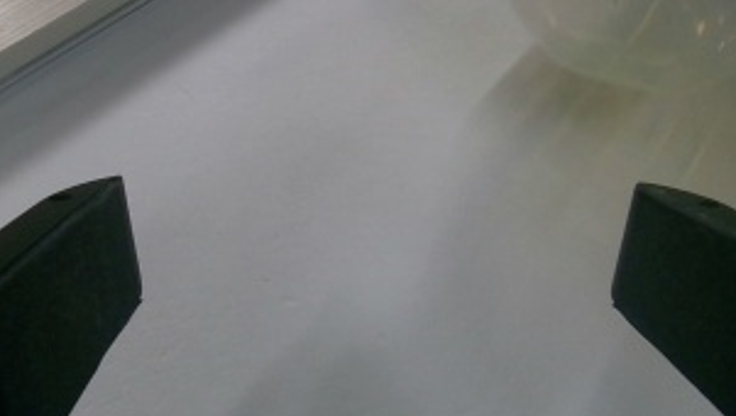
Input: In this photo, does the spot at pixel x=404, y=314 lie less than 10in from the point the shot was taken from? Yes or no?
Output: Yes
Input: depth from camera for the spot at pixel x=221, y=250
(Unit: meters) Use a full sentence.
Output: The distance between the lens and the spot at pixel x=221, y=250 is 0.161m.
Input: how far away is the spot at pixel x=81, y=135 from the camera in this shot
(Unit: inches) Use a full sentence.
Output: The z-distance from the camera to the spot at pixel x=81, y=135 is 7.3in.
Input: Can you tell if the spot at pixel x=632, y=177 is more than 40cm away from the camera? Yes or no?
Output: No
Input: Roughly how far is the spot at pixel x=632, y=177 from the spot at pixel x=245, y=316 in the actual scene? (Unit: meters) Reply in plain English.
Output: Straight-line distance, the spot at pixel x=632, y=177 to the spot at pixel x=245, y=316: 0.133m.
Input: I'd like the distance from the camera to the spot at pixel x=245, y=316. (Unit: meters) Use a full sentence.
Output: Measured from the camera, the spot at pixel x=245, y=316 is 0.149m away.
